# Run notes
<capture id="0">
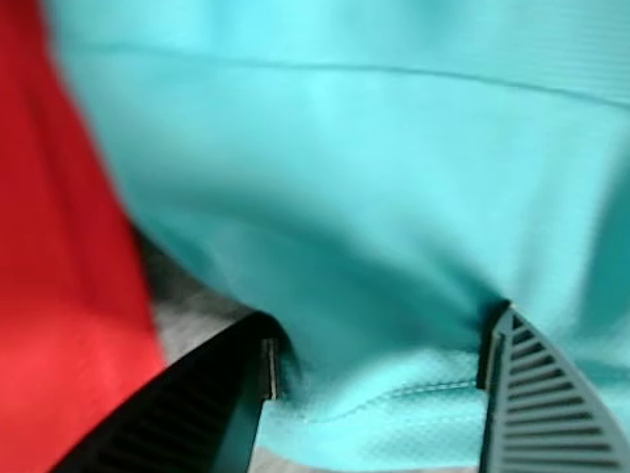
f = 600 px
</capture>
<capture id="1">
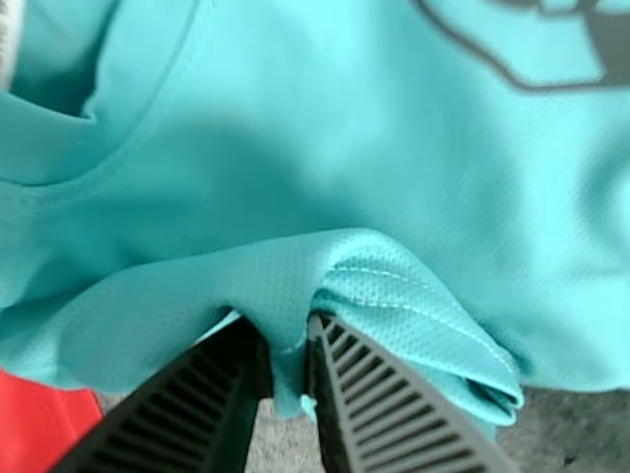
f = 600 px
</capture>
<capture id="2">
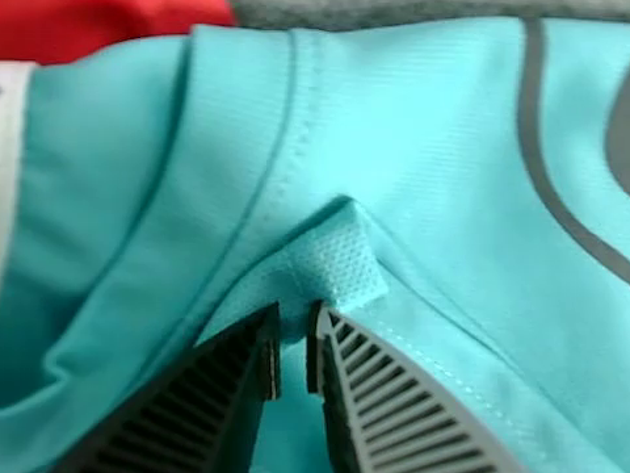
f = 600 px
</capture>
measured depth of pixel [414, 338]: 13.6 centimeters
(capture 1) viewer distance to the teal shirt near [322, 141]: 15.6 centimeters
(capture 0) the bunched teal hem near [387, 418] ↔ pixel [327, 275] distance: 3.4 centimeters
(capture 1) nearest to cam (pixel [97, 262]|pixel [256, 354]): pixel [256, 354]
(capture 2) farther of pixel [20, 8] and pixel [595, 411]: pixel [595, 411]
